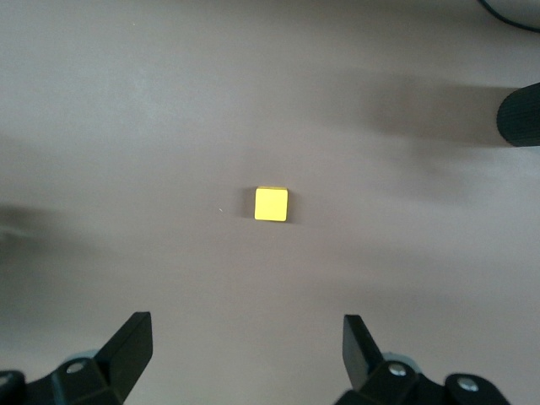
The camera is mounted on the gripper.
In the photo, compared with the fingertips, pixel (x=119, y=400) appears lower.
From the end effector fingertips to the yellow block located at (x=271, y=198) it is 35.6 centimeters.
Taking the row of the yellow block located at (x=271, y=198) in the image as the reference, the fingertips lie below it.
